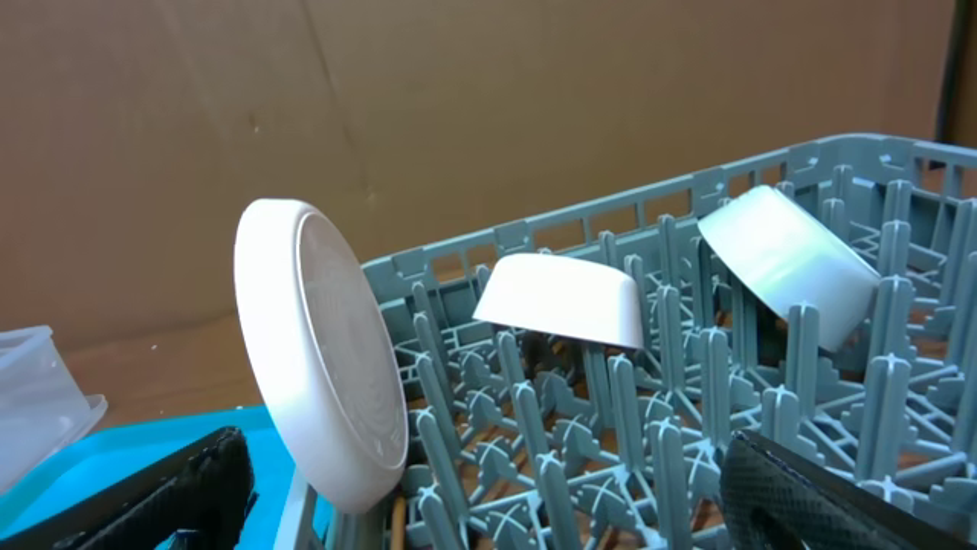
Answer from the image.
The gripper should point straight at the grey dish rack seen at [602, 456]. How far must it move in each in-plane direction? [centimeters] Count left and down as positive.
-7, +15

Is the small white cup seen at [788, 258] located at the right of the gripper, in this picture?
yes

what is distance of the small white cup seen at [788, 258] to the camera
[centimeters]
28

